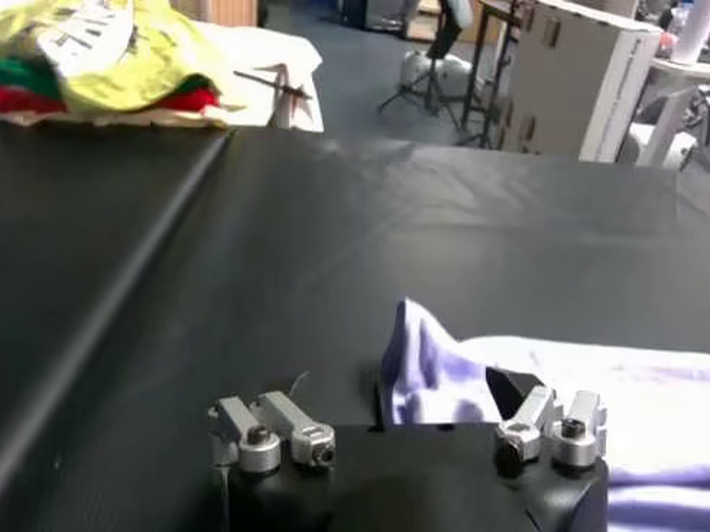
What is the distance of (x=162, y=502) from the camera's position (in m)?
0.204

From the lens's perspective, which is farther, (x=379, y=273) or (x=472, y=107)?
(x=472, y=107)

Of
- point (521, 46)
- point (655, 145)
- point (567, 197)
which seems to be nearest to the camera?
point (567, 197)

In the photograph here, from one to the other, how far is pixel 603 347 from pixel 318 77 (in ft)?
12.661

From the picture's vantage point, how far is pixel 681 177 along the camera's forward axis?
0.555m

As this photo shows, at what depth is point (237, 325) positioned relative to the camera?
29.3 centimetres

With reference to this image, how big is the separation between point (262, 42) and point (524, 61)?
111.8cm

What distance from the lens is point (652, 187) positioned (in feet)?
1.715

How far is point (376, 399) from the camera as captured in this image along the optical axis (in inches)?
10.00

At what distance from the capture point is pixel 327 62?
4.209 m

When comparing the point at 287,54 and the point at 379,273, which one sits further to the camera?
the point at 287,54

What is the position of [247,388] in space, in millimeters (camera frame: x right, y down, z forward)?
(-57, 65, 255)

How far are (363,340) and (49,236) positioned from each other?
243mm

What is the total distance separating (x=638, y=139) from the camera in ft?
8.413

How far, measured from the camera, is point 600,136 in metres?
1.252

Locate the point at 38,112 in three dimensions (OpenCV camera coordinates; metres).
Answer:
(-0.332, -0.162, 0.515)

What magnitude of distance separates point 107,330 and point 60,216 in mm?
146

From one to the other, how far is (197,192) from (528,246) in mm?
291

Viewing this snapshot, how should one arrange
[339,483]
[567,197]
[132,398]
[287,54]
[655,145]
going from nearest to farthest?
[339,483]
[132,398]
[567,197]
[287,54]
[655,145]

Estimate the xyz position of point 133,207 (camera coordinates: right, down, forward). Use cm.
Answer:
(-17.9, -4.7, 39.4)

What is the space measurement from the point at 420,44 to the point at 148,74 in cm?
541.3

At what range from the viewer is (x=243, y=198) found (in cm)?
42.0
